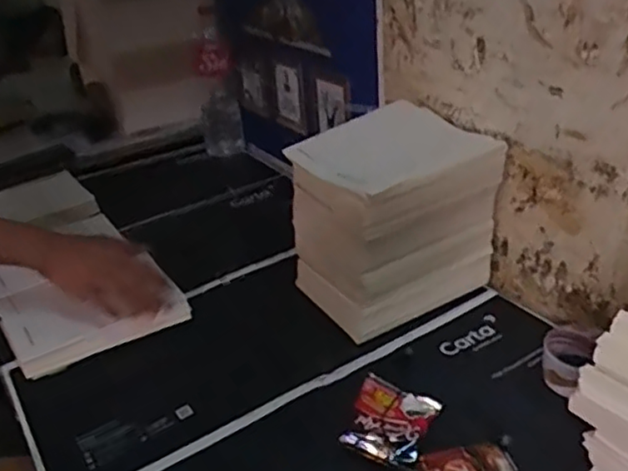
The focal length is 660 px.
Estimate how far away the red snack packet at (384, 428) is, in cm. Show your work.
Endpoints: (355, 399), (427, 430)
Actual size ≈ 8.4 cm
Size in pixels = √((427 − 355)² + (430 − 399)²) = 78 px
Depth = focal length × actual size / size in pixels = 660 × 8.4 / 78 = 71.1 cm
